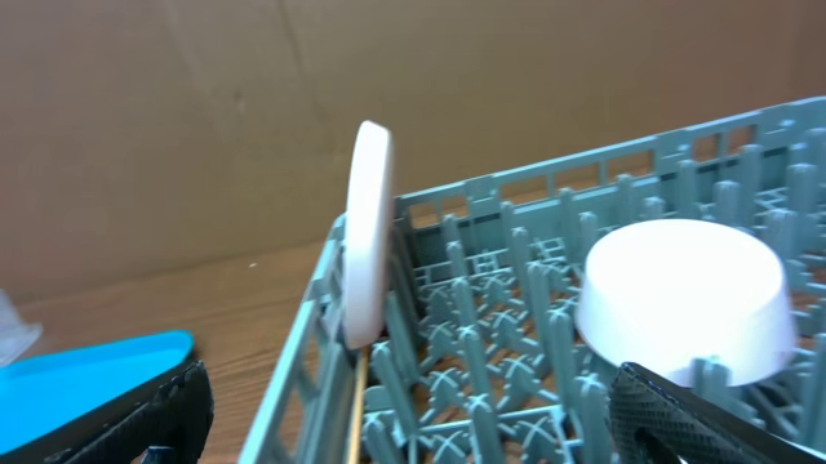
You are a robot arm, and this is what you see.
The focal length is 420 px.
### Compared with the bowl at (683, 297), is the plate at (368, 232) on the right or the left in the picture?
Left.

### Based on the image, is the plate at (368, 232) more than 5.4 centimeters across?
No.

